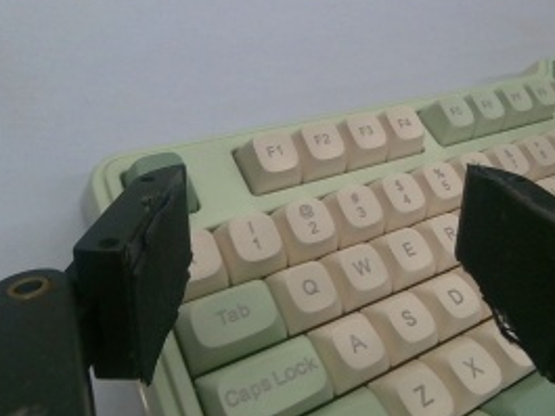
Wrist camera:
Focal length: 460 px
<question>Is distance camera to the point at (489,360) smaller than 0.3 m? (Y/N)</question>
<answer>Y</answer>
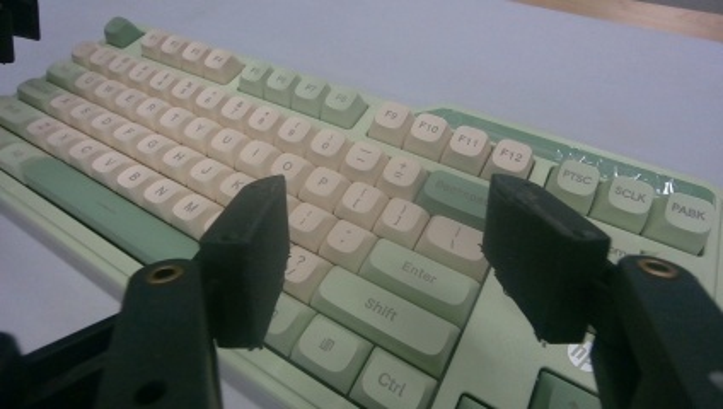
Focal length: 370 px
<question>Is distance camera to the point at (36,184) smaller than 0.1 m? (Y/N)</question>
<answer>N</answer>
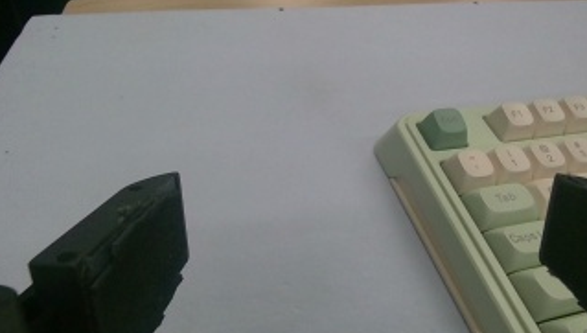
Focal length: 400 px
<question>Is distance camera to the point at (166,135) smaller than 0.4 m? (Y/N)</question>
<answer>Y</answer>
